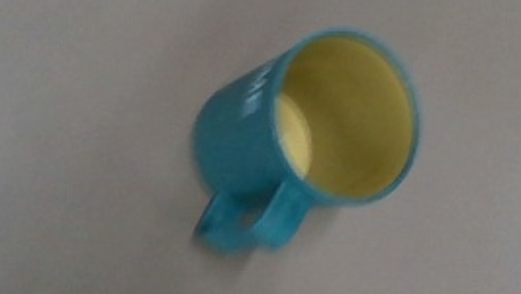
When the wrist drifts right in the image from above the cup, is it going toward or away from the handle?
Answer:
away from
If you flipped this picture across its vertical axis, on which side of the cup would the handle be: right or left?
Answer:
right
